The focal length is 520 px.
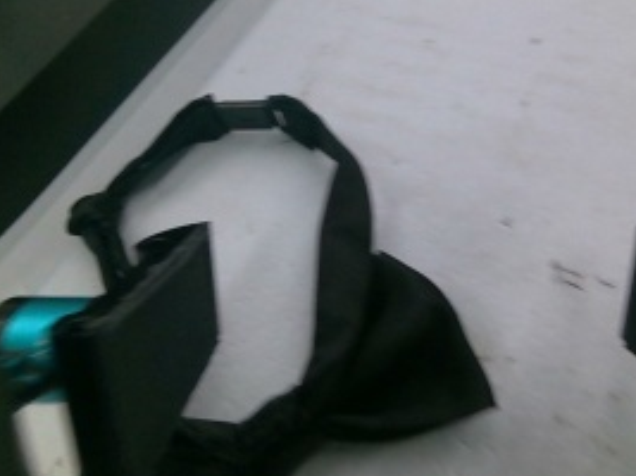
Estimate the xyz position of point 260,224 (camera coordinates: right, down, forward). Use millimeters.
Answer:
(-16, -4, 154)

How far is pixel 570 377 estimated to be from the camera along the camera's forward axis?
0.383ft

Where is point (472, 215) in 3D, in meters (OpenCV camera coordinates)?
(0.043, -0.006, 0.140)

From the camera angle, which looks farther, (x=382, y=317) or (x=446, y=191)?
(x=446, y=191)

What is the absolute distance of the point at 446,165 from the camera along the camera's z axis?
0.488 feet

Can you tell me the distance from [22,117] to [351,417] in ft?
0.428

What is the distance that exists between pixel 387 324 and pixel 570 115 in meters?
0.088

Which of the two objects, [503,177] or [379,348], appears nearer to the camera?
[379,348]

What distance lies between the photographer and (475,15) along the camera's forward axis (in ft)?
0.565

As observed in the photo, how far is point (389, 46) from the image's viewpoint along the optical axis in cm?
17.4

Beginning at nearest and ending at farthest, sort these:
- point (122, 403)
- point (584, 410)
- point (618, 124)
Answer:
1. point (122, 403)
2. point (584, 410)
3. point (618, 124)

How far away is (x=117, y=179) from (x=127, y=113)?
3.2 centimetres

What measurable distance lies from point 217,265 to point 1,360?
82mm

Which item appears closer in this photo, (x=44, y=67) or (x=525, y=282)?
(x=525, y=282)

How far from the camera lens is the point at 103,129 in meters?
0.184

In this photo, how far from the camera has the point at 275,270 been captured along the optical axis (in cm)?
14.6

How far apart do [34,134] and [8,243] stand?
3.6 centimetres

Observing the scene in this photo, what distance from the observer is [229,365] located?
0.449ft

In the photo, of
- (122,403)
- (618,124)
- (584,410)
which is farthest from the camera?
(618,124)

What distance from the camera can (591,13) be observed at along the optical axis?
0.162 meters

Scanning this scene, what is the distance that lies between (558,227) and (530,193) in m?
0.012

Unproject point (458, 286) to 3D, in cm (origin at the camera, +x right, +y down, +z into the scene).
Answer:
(3.7, 1.3, 13.2)

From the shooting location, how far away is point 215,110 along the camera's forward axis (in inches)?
6.56
